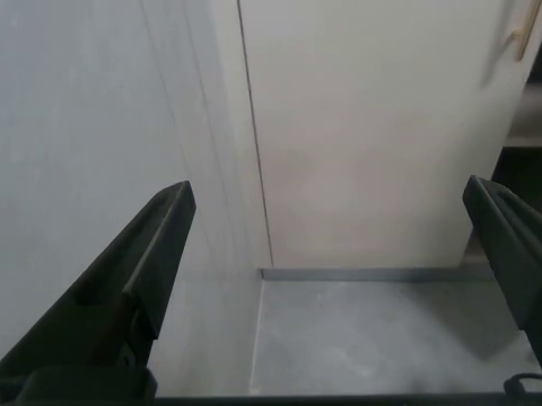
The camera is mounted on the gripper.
When you look at this photo, can you tell me which of the two, the grey floor located at 373,338 or the spot at pixel 503,63, is positioned farther away from the camera that took it? Answer in a sentence.
Seen from the camera, of the grey floor located at 373,338 and the spot at pixel 503,63 the further one is the grey floor located at 373,338.

camera to the spot at pixel 11,33 distance pls
Answer in a sentence.
From where the picture was taken, the spot at pixel 11,33 is about 16.7cm away.

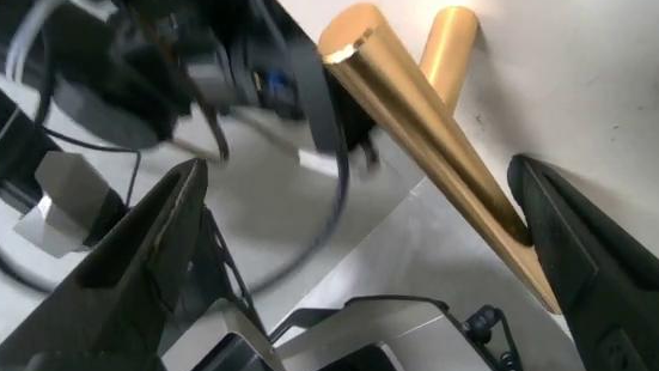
When you look at this photo, can you tell me which of the two, the spot at pixel 242,298 or the spot at pixel 349,232, is positioned farther away from the camera that took it? Answer in a sentence.
Seen from the camera, of the spot at pixel 242,298 and the spot at pixel 349,232 the further one is the spot at pixel 349,232.

camera to the spot at pixel 300,182 distance pls
Answer in a sentence.
From where the picture was taken, the spot at pixel 300,182 is about 80.8cm away.

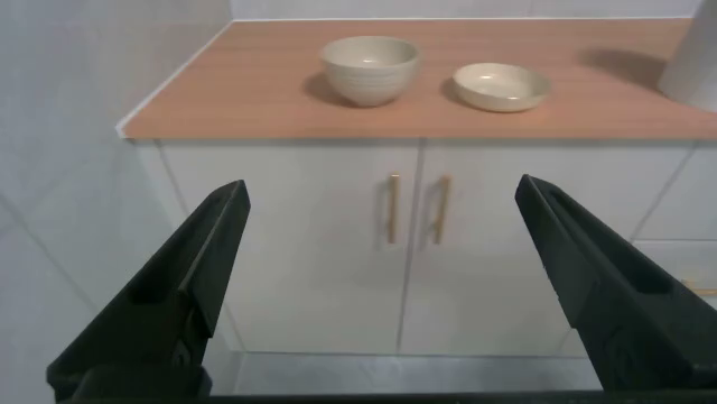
When you look at this photo, can you tell me which of the two, the spot at pixel 538,351 or the bowl located at 370,69, is positioned farther away from the camera that took it? Answer in a sentence.
Seen from the camera, of the spot at pixel 538,351 and the bowl located at 370,69 the further one is the spot at pixel 538,351.

camera to the spot at pixel 18,71 distance pls
Answer in a sentence.
From where the picture was taken, the spot at pixel 18,71 is about 35.9cm away.

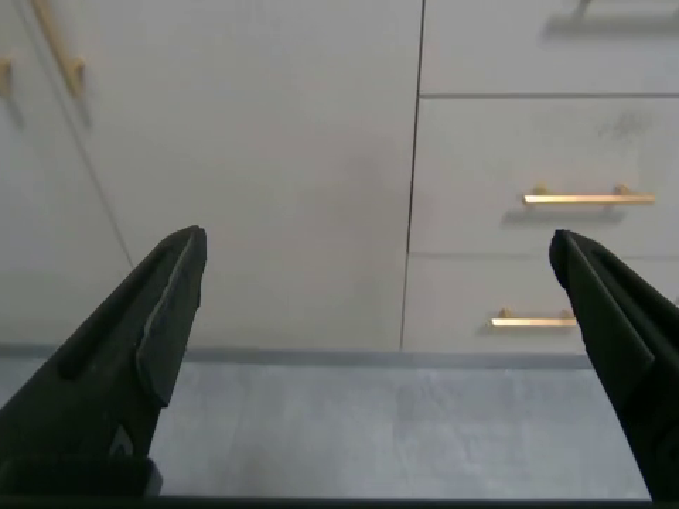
When you look at this photo, can you tell me which of the two, the spot at pixel 550,101 or the spot at pixel 130,306, is positioned farther away from the camera that took it? Answer in a sentence.
Seen from the camera, of the spot at pixel 550,101 and the spot at pixel 130,306 the further one is the spot at pixel 550,101.

camera to the drawers located at 589,200 distance pls
Answer in a sentence.
From where the picture was taken, the drawers located at 589,200 are about 56.8cm away.

